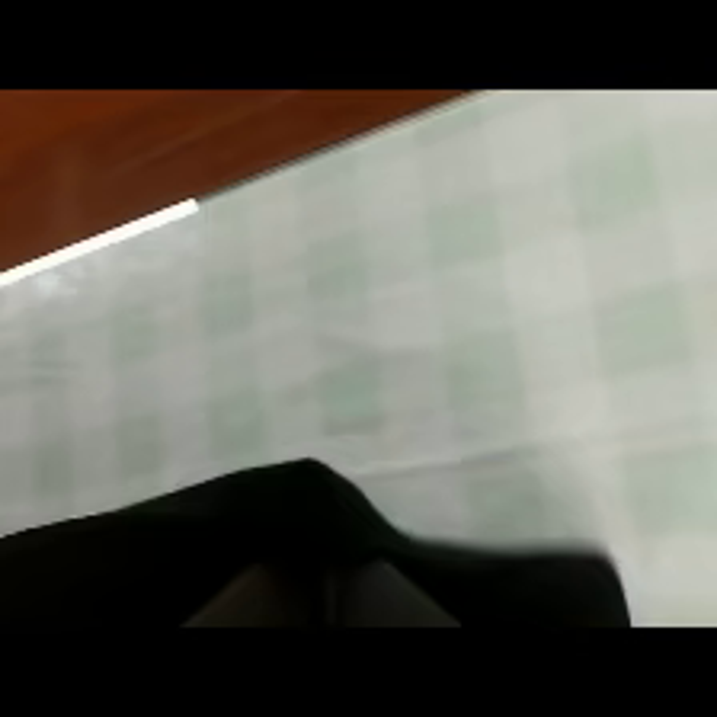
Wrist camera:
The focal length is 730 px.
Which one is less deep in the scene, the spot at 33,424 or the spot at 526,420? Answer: The spot at 526,420.
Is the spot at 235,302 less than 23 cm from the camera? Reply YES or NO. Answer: NO.
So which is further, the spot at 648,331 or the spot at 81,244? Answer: The spot at 81,244.
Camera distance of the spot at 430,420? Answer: ~40.4 cm.
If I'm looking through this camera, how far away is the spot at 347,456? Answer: ~42.2 cm.
